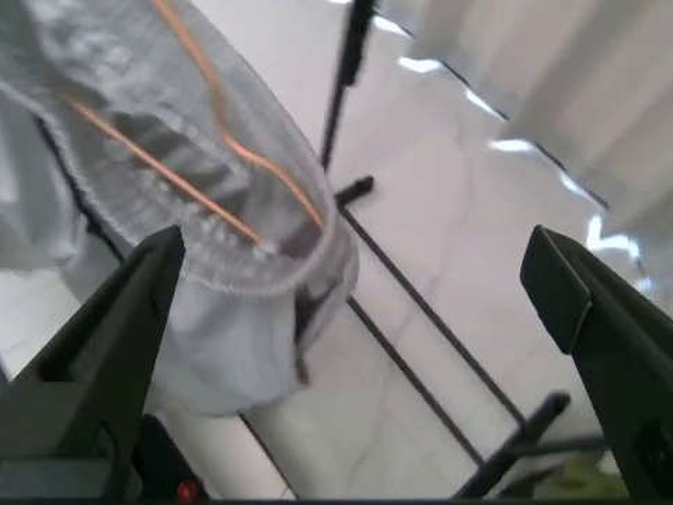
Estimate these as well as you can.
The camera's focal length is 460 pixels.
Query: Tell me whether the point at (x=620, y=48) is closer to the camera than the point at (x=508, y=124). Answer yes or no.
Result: Yes.
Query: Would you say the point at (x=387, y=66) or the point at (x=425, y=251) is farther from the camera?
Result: point at (x=387, y=66)
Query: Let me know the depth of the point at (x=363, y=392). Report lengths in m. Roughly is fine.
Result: 1.02
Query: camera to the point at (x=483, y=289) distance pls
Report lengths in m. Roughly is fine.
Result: 1.18
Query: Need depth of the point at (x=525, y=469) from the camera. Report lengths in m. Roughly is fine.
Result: 0.95
